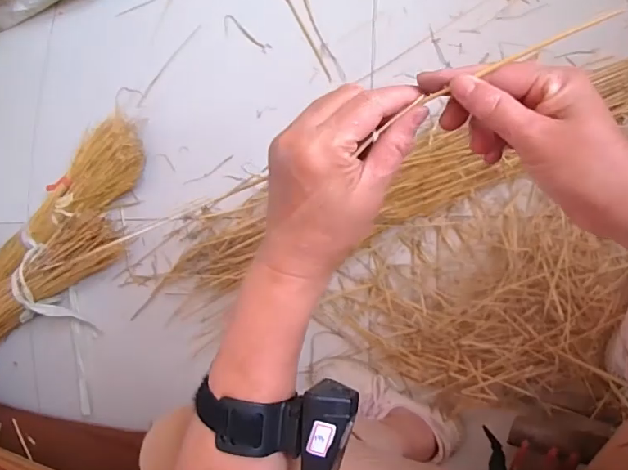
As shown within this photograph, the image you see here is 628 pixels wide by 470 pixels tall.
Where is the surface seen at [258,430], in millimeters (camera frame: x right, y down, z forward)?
(-37, 118, 291)

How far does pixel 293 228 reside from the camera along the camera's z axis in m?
0.281

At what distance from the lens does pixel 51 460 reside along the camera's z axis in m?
0.903

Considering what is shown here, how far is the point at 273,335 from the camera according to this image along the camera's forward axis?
29.6cm

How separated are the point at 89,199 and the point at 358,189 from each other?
74.3cm

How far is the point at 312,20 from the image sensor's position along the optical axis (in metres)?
0.792

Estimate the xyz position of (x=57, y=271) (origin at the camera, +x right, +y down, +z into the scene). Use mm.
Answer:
(-493, 67, 870)

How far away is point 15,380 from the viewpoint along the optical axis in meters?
1.022

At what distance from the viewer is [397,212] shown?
2.327ft

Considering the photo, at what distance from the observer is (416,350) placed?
68.5 cm

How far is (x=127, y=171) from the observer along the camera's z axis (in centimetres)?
85.8

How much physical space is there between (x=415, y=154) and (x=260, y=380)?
463 millimetres

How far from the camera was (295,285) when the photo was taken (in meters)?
0.297

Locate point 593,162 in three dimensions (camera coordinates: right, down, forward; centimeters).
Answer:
(13.8, -3.7, 22.2)
